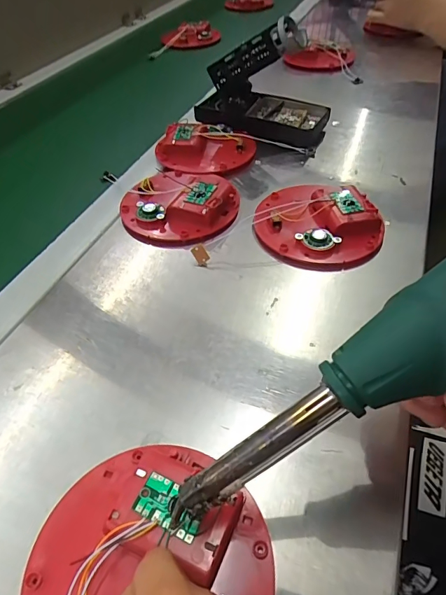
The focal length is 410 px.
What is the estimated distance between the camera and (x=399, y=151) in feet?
1.62

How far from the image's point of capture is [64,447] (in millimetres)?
256

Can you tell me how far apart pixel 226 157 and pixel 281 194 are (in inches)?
4.00

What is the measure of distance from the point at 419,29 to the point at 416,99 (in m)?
0.13

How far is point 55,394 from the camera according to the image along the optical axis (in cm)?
28.1

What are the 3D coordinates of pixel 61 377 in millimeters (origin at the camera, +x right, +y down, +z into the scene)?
(-115, 57, 290)

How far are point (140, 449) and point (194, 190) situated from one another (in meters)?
0.26

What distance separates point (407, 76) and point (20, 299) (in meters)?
0.86

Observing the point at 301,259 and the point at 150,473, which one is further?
the point at 301,259

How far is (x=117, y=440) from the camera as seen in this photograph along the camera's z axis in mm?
258

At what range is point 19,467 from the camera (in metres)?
0.25

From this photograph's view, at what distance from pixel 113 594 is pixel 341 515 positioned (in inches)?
6.56

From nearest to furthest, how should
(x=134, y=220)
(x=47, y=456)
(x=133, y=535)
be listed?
(x=133, y=535), (x=47, y=456), (x=134, y=220)

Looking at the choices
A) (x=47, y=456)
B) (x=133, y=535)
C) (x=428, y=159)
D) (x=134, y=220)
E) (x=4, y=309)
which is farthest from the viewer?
(x=428, y=159)

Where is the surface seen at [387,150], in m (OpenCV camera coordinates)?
(0.200, -0.179, 0.490)

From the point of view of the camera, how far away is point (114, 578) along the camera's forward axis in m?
0.21

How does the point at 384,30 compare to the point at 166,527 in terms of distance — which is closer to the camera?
the point at 166,527

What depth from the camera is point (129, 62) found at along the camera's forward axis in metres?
0.80

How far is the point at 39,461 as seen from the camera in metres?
0.25

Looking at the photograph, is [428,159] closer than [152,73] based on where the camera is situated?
Yes

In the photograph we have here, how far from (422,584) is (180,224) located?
367mm

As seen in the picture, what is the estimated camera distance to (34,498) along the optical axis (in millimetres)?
236

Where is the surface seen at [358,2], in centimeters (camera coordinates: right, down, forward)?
(36.2, -79.2, 107.9)
